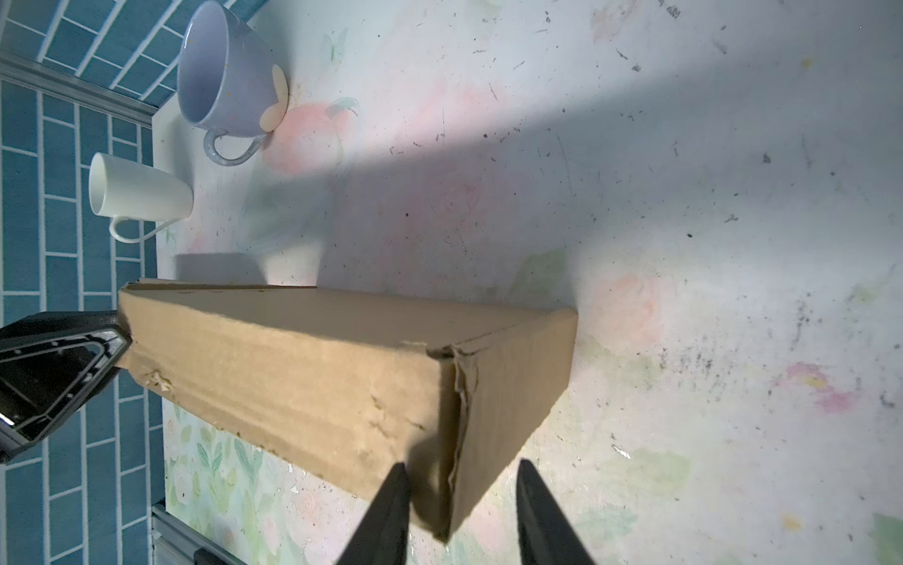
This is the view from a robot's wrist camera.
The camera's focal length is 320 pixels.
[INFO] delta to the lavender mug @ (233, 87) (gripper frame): left: 9 in, then up: 5 in, then forward: 13 in
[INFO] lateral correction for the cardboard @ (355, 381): left
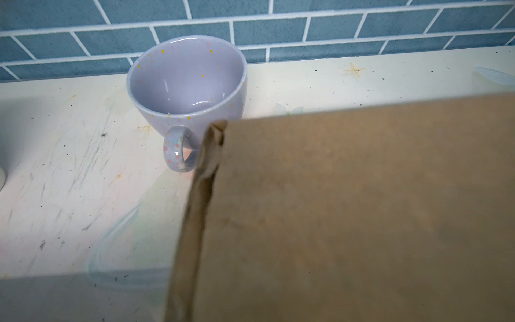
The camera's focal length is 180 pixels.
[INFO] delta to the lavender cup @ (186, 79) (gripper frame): left: 3 in, then up: 3 in, then forward: 8 in
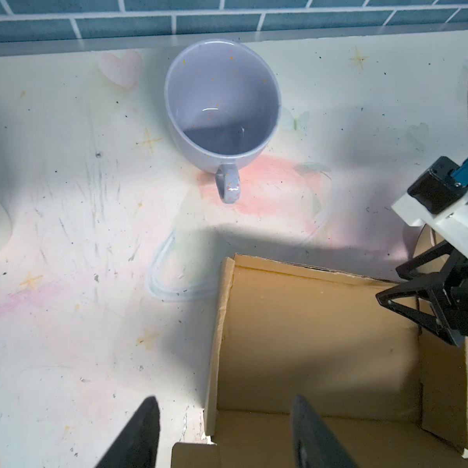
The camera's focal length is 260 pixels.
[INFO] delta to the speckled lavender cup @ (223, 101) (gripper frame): right: 0 in, then up: 4 in, then forward: 12 in
